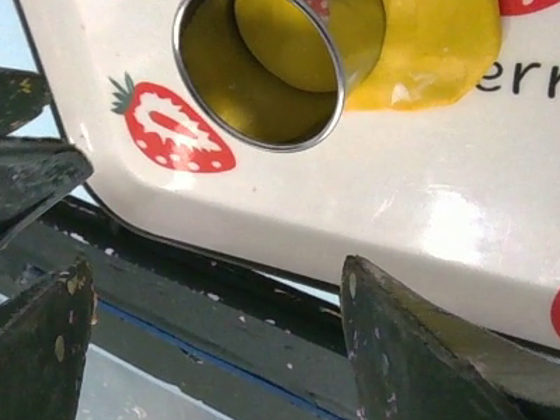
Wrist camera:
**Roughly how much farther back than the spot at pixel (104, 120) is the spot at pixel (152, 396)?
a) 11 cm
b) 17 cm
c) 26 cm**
b

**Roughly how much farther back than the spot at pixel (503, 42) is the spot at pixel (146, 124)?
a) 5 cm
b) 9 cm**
b

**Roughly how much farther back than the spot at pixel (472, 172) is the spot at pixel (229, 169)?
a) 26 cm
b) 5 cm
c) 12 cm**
b

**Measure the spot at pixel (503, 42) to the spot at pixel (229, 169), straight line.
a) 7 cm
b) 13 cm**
b

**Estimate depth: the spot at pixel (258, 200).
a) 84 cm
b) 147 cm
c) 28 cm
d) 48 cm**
c

